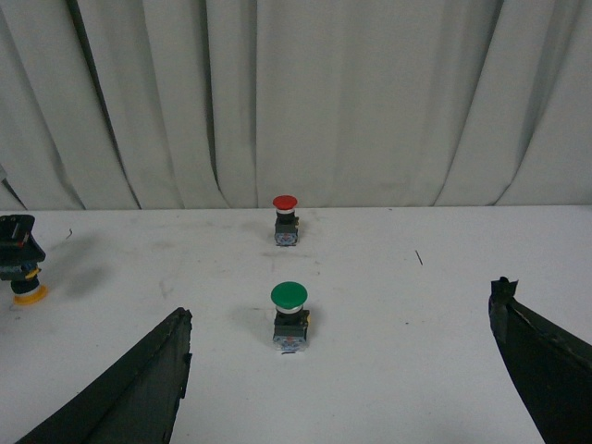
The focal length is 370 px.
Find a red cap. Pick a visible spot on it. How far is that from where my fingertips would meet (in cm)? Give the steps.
Where the fingertips would meet: pixel (325, 309), depth ≈ 10.0 cm
Red cap: pixel (287, 203), depth ≈ 56.4 cm
Forward = object depth - fingertip depth = 56.4 - 10.0 = 46.4 cm
Right of the fingertips ≈ -2.2 cm
Down from the fingertips ≈ -5.8 cm
Distance = sqrt(forward^2 + right^2 + down^2) = sqrt(46.4^2 + (-2.2)^2 + (-5.8)^2) = 46.8 cm
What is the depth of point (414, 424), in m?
0.341
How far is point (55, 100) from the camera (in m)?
0.566
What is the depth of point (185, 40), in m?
0.517
